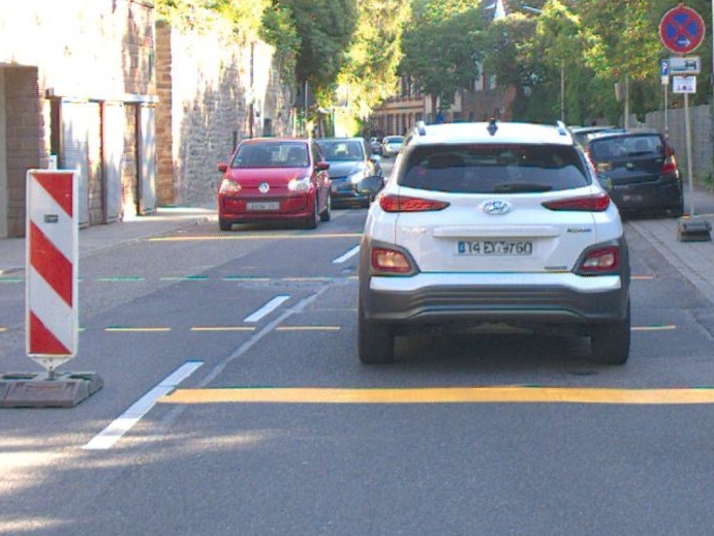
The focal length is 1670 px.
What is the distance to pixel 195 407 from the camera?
376 inches

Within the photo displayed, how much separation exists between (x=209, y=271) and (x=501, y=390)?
9.42 metres

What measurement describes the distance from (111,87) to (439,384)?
20.2 meters

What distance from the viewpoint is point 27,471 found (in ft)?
25.6

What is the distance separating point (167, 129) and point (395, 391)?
2552cm

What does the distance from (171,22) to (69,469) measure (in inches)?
1089

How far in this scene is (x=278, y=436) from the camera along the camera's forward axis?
868cm

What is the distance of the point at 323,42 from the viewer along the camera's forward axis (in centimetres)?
5341

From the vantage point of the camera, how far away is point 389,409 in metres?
9.42

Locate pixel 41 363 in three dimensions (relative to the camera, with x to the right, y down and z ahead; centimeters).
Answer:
(-212, 61, 1150)

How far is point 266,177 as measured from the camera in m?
27.3

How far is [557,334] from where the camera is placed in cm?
1076

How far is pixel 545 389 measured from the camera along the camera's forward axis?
9.95 m

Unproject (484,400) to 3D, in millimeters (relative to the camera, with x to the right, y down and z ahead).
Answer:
(730, 722, 9640)

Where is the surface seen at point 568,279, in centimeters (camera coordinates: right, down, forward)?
(131, 7, 1030)

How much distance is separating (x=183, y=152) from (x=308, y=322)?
2211cm

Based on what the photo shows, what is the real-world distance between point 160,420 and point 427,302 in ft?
6.39

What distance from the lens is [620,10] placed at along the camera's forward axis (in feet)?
229
